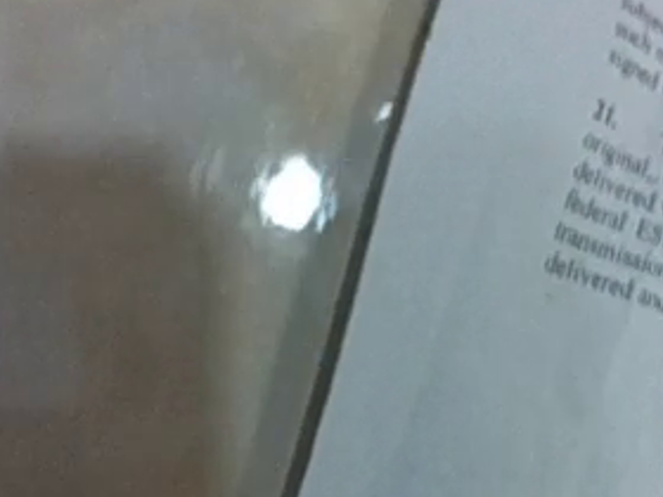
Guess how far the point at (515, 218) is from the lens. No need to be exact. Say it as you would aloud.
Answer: Ten centimetres.
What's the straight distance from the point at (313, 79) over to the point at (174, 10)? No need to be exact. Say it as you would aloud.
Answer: Two centimetres.
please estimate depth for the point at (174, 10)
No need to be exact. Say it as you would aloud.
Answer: Ten centimetres.
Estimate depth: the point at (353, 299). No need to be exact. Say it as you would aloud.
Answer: Ten centimetres.
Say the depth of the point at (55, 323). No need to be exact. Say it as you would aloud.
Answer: Nine centimetres.
